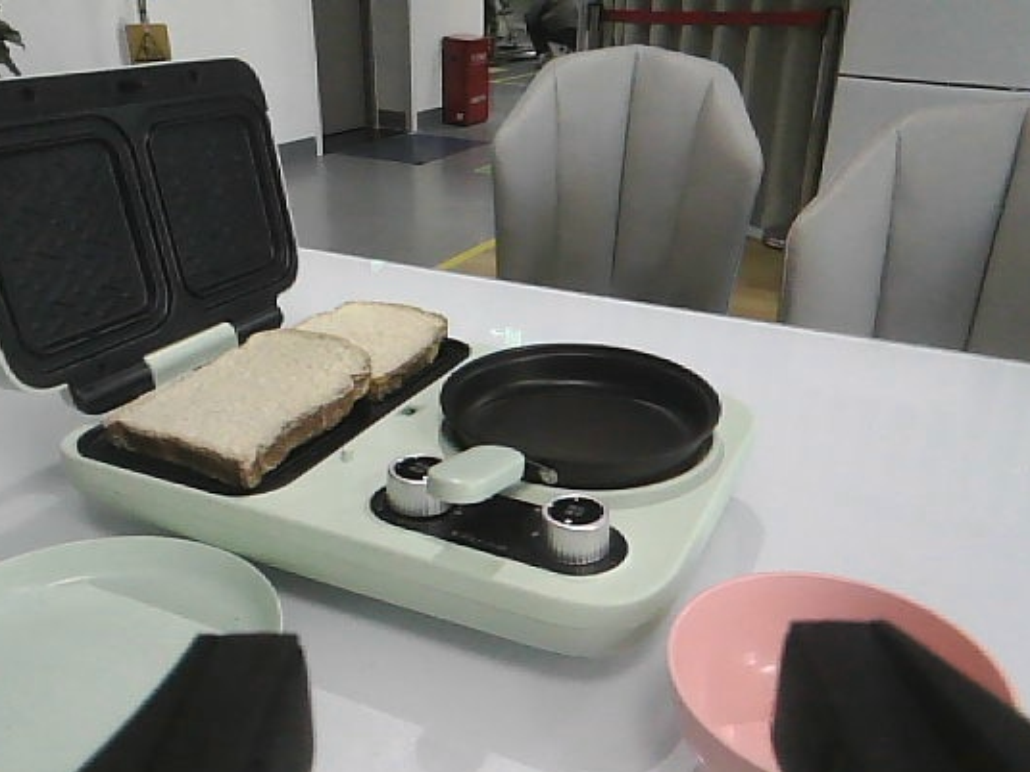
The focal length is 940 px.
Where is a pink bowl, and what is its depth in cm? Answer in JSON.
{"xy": [725, 644], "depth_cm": 41.6}
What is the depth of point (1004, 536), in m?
0.580
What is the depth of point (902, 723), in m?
0.089
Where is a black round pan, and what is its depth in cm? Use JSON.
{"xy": [613, 417], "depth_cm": 58.4}
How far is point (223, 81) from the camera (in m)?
0.641
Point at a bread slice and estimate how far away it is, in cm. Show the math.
Position in the image: (229, 417)
Edge pixels: (165, 458), (363, 351)
Apparent size = sqrt((363 - 165)**2 + (458 - 351)**2) = 225 px
Real size ~ 13.3 cm
Distance = focal length * real size / apparent size = 940 * 13.3 / 225 = 55.6 cm
